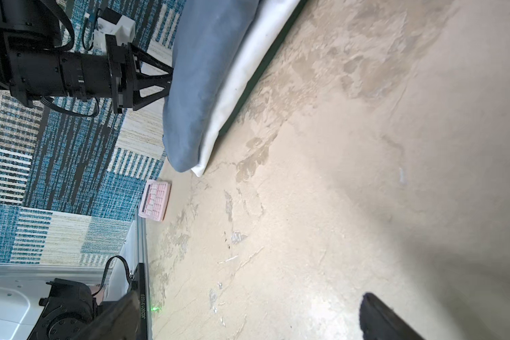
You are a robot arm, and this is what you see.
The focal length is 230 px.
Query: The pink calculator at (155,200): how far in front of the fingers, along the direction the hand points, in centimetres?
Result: Close to 33.9 centimetres.
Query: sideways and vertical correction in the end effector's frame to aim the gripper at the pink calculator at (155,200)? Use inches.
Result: Go 7.6 inches to the left and 6.9 inches down.
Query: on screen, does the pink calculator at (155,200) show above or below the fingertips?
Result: The pink calculator at (155,200) appears above the fingertips in the 2D image.
